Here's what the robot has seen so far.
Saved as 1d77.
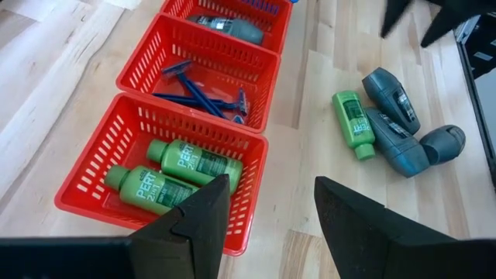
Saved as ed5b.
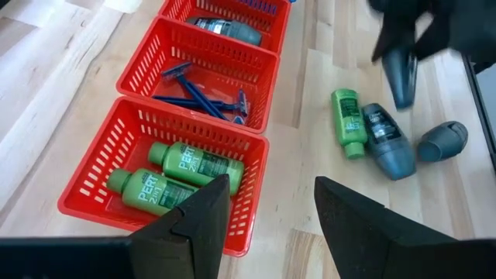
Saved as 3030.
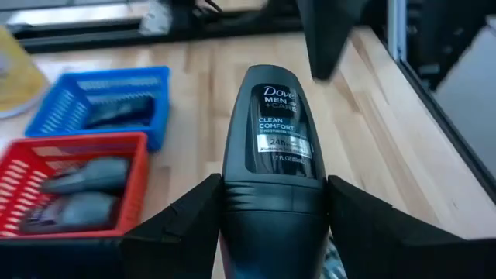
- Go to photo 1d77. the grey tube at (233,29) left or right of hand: left
